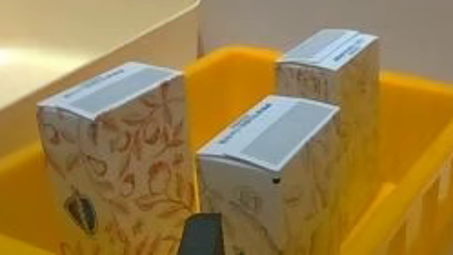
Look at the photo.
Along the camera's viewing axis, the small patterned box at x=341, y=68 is 13.8 inches out.
